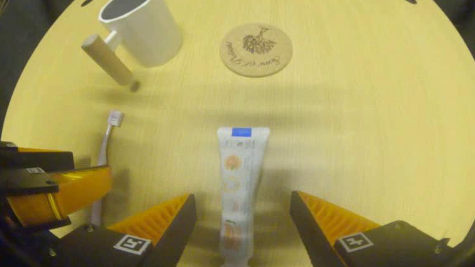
What 3D move in camera directions (left/right, up/down, forward/back) takes the coaster @ (x=257, y=45) to the position of the toothbrush @ (x=114, y=119)? Answer in cm. left 16.7cm / down 10.2cm / back 3.5cm
Quick check: is the coaster @ (x=257, y=45) more than 17cm wide? no
